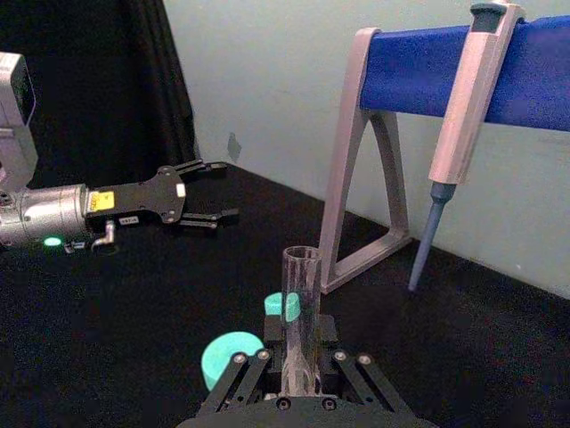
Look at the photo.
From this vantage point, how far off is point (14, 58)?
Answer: about 24.9 centimetres
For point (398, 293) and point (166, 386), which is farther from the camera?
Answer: point (398, 293)
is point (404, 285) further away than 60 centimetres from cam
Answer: no
